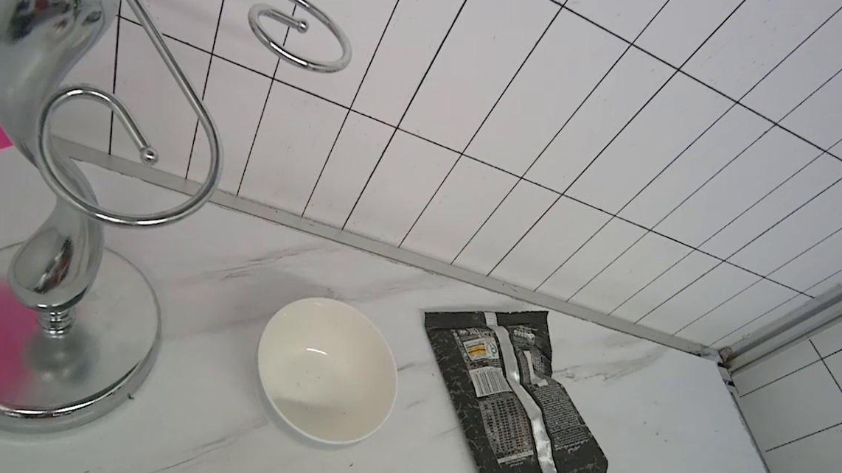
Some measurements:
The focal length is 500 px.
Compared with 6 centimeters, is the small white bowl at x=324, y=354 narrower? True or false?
False
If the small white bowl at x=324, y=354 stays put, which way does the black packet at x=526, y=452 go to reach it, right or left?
left
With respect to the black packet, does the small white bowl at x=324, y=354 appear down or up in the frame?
up
